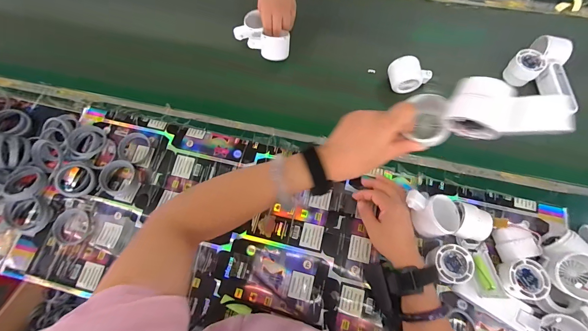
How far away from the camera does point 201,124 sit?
570 mm

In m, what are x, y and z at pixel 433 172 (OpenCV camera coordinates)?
(0.249, 0.012, 0.519)

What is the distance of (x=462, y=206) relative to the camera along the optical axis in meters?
0.444

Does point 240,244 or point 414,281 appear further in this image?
point 240,244

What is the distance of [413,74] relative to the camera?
1.800 ft

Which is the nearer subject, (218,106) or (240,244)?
(240,244)

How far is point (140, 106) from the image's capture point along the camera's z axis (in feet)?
1.978

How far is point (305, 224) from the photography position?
0.493 metres

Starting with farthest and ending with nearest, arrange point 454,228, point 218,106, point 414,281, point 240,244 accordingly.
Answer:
point 218,106
point 240,244
point 454,228
point 414,281

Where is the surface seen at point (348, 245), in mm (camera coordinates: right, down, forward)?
(89, 132, 476)

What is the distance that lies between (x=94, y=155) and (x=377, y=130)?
1.707 ft

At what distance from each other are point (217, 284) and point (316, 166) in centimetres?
26.8

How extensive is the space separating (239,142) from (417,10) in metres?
0.511

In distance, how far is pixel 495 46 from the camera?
0.600 m

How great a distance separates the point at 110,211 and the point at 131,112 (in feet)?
0.654

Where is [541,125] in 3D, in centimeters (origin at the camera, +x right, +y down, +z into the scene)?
(25.7, -4.1, 30.2)

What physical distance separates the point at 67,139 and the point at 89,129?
1.70 inches

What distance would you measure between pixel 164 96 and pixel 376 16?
51.5 centimetres

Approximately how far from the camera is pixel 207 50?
0.690m

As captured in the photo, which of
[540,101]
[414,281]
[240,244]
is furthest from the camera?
[240,244]

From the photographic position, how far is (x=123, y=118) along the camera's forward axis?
0.577m

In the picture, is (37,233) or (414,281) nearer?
(414,281)

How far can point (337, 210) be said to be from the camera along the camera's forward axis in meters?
0.500
